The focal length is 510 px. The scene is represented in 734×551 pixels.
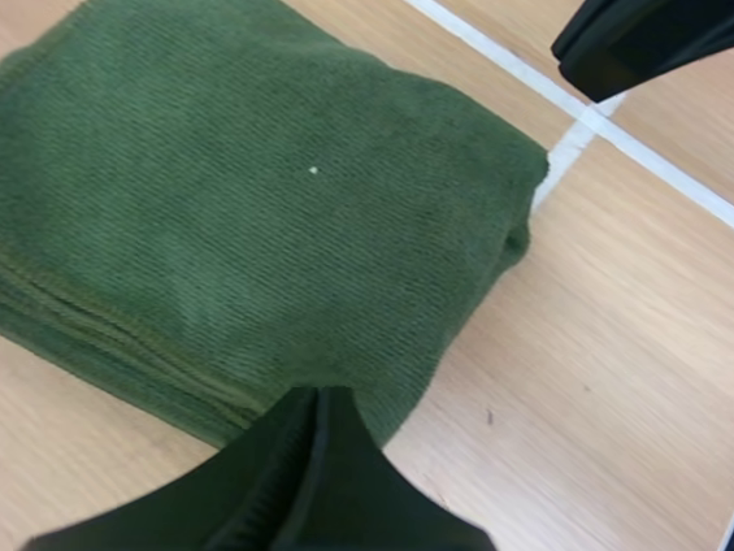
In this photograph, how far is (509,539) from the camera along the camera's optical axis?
18.7 cm

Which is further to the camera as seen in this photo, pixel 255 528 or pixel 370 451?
pixel 370 451

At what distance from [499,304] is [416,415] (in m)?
0.06

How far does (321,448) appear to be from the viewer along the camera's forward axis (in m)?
0.09

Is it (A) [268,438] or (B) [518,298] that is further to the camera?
(B) [518,298]

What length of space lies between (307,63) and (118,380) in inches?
5.40

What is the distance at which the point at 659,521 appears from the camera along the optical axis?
195mm

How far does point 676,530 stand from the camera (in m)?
0.19

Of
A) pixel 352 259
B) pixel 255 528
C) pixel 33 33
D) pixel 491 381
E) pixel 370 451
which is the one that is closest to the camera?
pixel 255 528

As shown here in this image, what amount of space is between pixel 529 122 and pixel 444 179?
0.321 feet

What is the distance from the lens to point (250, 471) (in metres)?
0.08

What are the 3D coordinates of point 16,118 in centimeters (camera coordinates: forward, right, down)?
(18.2, -12.6, -5.6)

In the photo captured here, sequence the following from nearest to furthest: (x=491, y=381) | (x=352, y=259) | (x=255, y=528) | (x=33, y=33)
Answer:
(x=255, y=528) → (x=352, y=259) → (x=491, y=381) → (x=33, y=33)

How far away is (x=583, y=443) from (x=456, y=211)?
10.9 cm

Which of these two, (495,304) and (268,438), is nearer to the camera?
(268,438)

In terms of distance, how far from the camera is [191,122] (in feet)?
0.61

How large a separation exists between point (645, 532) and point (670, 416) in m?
0.05

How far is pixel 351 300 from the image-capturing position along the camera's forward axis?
0.568 ft

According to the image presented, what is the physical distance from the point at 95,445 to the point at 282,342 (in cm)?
8.5

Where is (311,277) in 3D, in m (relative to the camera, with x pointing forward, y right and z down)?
(0.172, -0.019, 0.001)

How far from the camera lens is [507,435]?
0.659 ft

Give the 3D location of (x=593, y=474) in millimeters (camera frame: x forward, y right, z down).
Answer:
(199, 90, 80)

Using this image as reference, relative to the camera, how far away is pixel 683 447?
0.674ft
